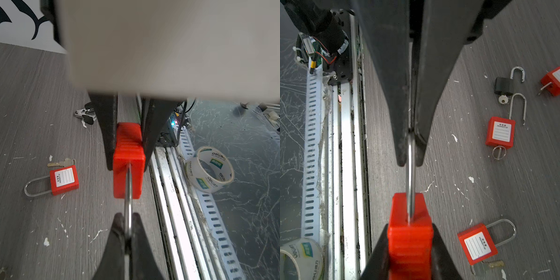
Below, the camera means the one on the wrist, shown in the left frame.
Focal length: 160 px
Based on this photo, what's the distance between point (146, 197) and the red padlock seen at (129, 167)? (Unit: millimeters) No need to be exact. Number only.
Answer: 243
Based on this photo, what's the distance between the brass key seen at (61, 162) and point (117, 206)? (Unit: millimeters) No need to be exact. Number only.
Answer: 136
Based on this photo, what's the distance between point (108, 132) and point (133, 147)? (Unit: millimeters) No need to be exact. Number only.
Answer: 21
Based on this photo, what's the distance between point (129, 204) and point (88, 249)? (Unit: millimeters) No need to be exact. Number only.
Answer: 217
distance camera the brass key seen at (61, 162)
(Unit: millimeters) No need to be exact. Number only.
Answer: 303
From the viewpoint of this shot, is the red padlock seen at (129, 167) under 50 mm away? Write 1 for yes and 0 for no.
Answer: 0
I need to know: is point (11, 67) nearer the camera than point (117, 206) is? Write 1 for yes and 0 for no.
Answer: 0
